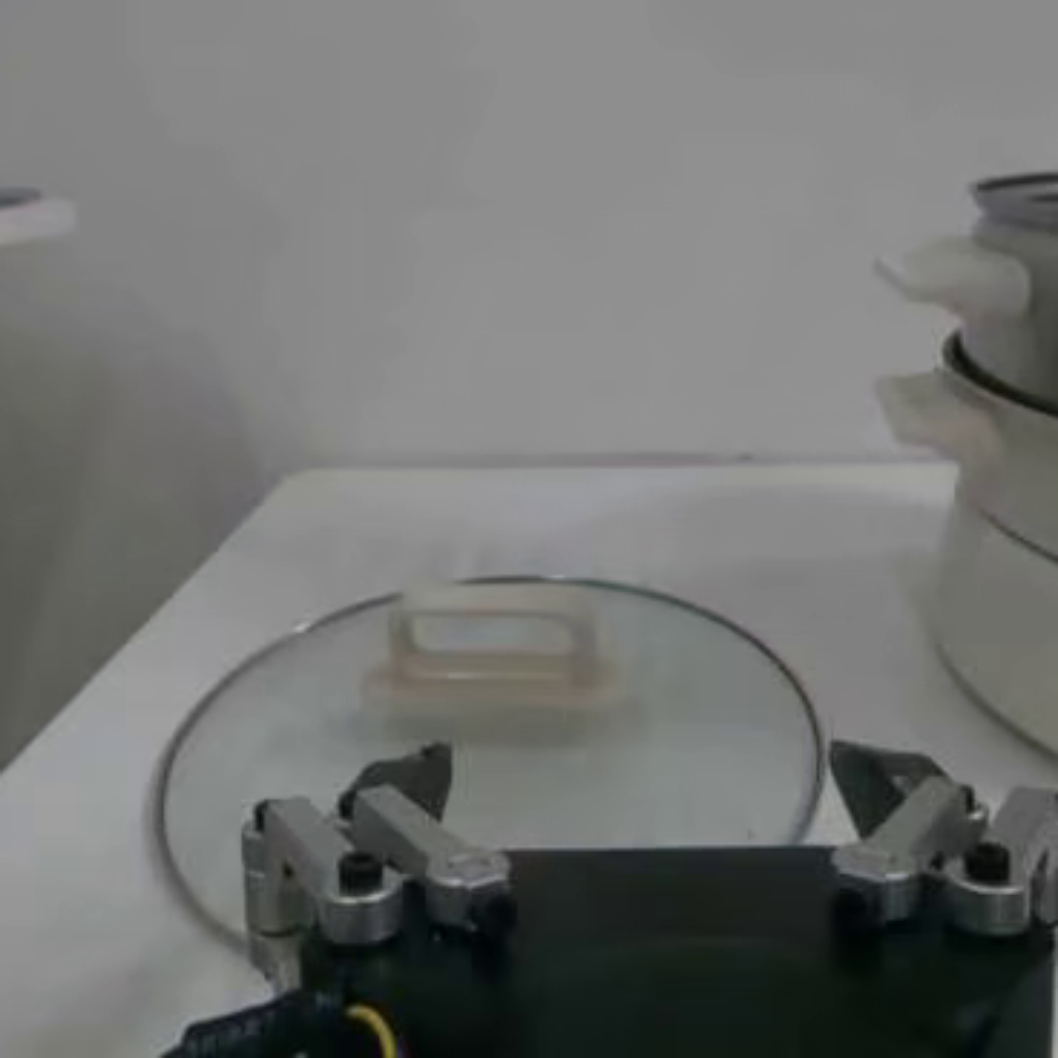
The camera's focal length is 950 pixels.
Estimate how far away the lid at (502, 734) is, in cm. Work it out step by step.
Real span: about 28.6 cm
Opposite edges: (157, 794), (797, 683)
Span in the image = sqrt((797 - 157)^2 + (794 - 683)^2) = 650 px
Distance = focal length * real span / span in the image = 950 * 28.6 / 650 = 41.8 cm
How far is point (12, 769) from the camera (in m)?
0.410
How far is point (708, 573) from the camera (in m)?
0.564
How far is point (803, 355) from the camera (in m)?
0.699
